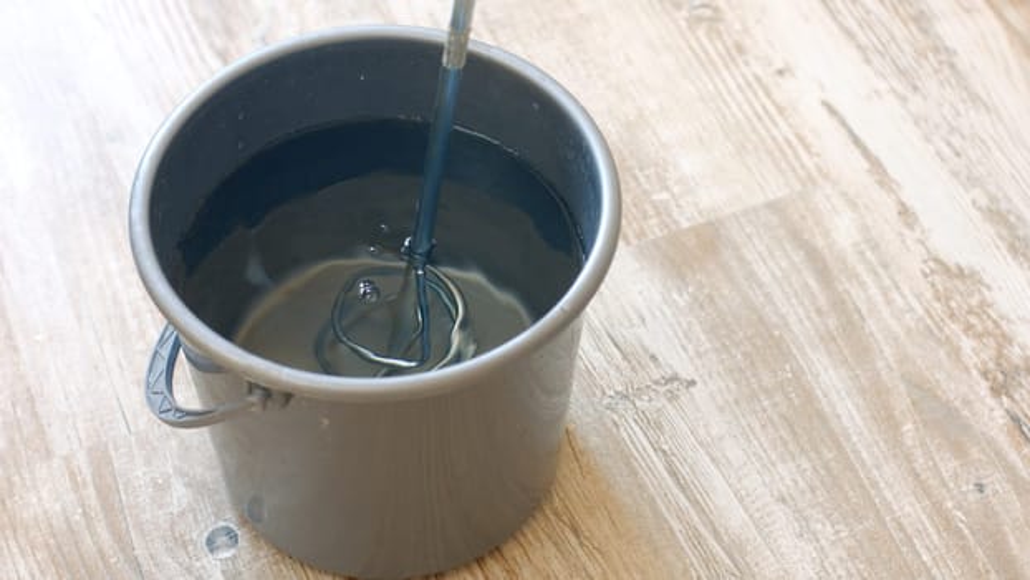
Operator: Report the depth value at the bucket rim at (351, 383). Round it. Reply in plain English.
Robot: The distance from the camera to the bucket rim at (351, 383) is 4 feet.
Operator: Looking at this photo, what's the depth of the spot at pixel (489, 193)? Round it. Reply in plain English.
Robot: From the viewpoint of this photo, the spot at pixel (489, 193) is 5 feet away.
Operator: The blue mixer rod at (434, 163): less than 3 feet from camera?
Robot: nope
Operator: Which one's further back, the bucket handle at (168, 396) or the spot at pixel (739, 130)? Reply in plain English.
Robot: When the bucket handle at (168, 396) and the spot at pixel (739, 130) are compared by camera distance, the farther is the spot at pixel (739, 130).
Operator: Checking: how far is the spot at pixel (644, 416) from my camera right now? Round it. Reply in plain English.
Robot: The range from the camera to the spot at pixel (644, 416) is 5 feet.
Operator: How far is it from the bucket handle at (168, 396) over to the spot at pixel (739, 130)? Round it. Reply in plain English.
Robot: distance from the bucket handle at (168, 396) to the spot at pixel (739, 130) is roughly 2 feet
Operator: is the spot at pixel (484, 315) closer than 2 feet to the camera
Robot: nope
